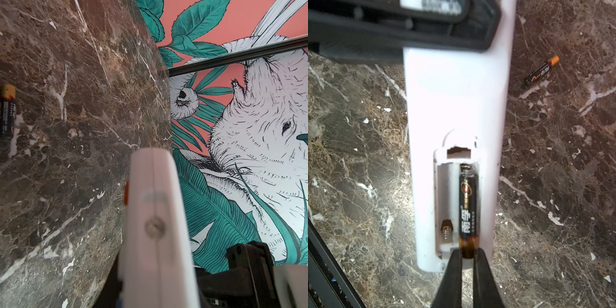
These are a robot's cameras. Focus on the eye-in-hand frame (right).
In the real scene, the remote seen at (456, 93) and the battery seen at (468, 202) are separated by 5 centimeters, point to point.
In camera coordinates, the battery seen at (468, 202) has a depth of 9 centimeters.
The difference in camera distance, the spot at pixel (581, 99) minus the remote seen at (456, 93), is 13 centimeters.
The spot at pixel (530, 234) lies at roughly 20 centimeters from the camera.
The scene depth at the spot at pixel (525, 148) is 21 centimeters.
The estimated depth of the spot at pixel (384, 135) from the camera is 22 centimeters.
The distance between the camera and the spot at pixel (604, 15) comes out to 21 centimeters.
